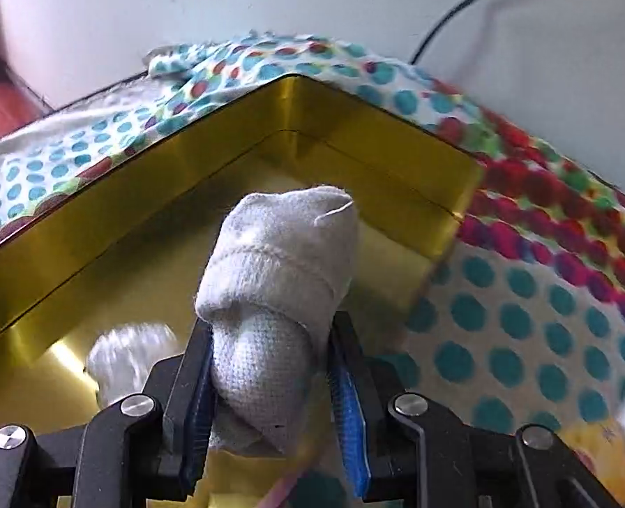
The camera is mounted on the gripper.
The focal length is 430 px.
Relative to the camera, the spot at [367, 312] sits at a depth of 23cm.
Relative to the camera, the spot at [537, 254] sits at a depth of 29cm.
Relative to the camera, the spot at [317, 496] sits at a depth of 17cm.
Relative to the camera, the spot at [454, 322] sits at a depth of 24cm.
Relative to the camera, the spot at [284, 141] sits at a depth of 32cm.
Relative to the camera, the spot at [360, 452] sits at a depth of 7cm.
